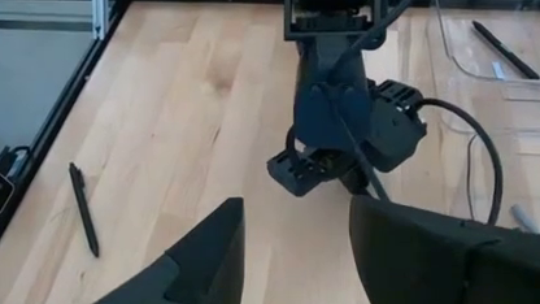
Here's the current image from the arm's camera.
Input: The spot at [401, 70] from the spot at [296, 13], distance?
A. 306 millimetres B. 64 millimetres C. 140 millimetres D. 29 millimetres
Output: A. 306 millimetres
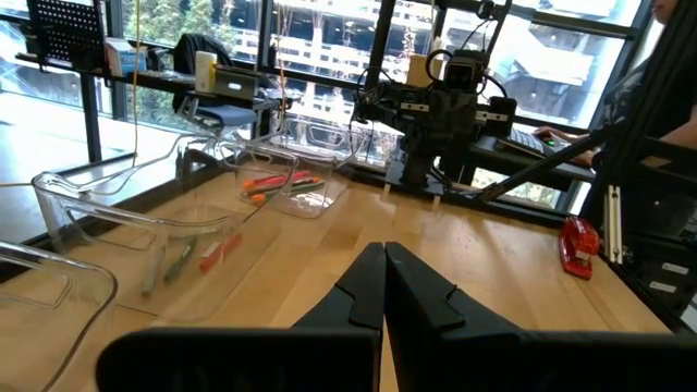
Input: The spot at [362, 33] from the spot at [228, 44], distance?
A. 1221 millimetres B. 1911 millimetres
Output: A. 1221 millimetres
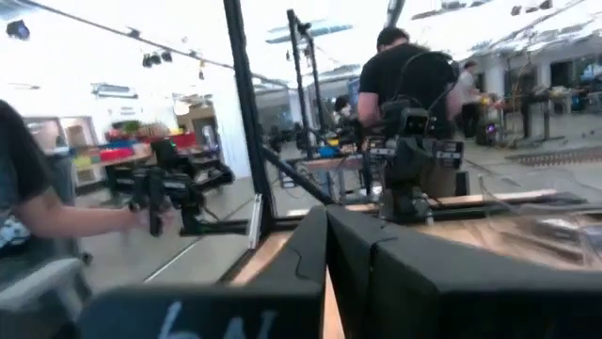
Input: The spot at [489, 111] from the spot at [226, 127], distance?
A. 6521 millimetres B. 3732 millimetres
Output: B. 3732 millimetres
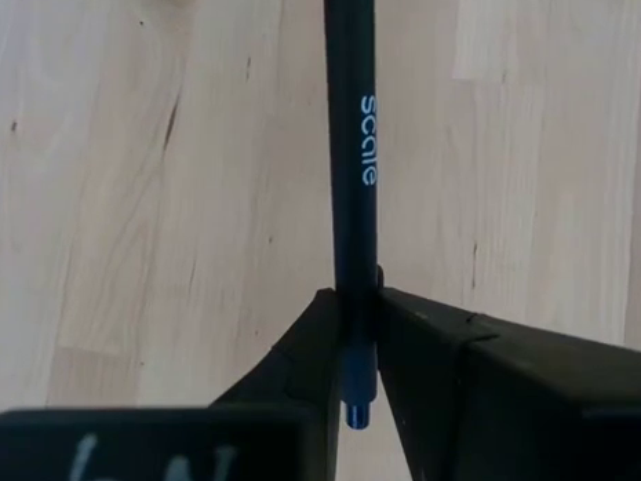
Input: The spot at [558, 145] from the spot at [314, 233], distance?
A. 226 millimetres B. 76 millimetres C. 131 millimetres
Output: C. 131 millimetres
